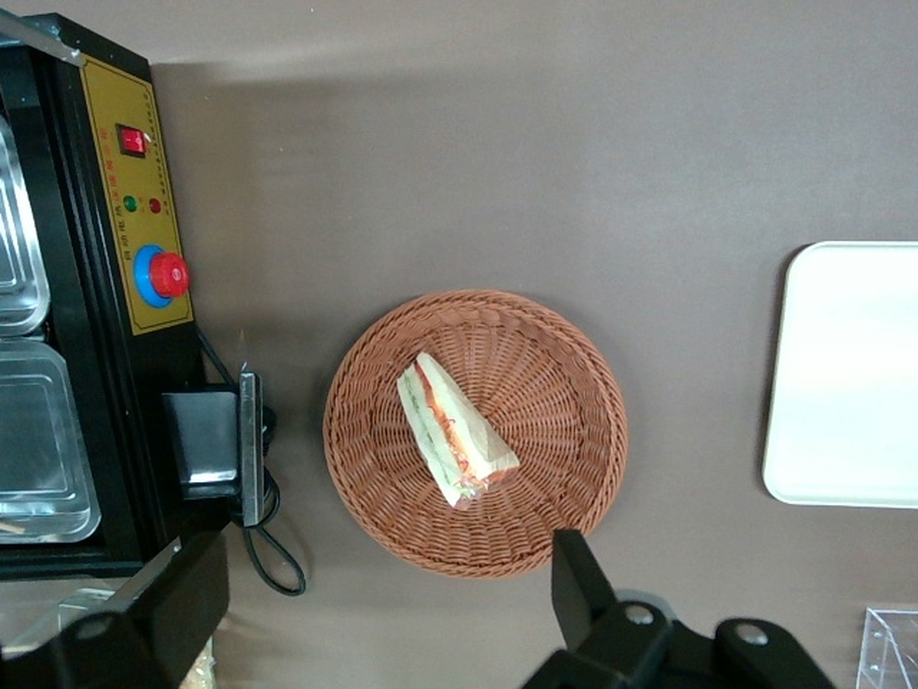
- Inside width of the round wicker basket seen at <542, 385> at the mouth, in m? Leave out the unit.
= 0.274
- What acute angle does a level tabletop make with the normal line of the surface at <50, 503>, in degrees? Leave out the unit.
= 82
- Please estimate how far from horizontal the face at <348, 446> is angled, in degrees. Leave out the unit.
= 58
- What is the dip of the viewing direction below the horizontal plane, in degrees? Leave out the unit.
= 78
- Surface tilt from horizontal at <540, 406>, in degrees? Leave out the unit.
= 4
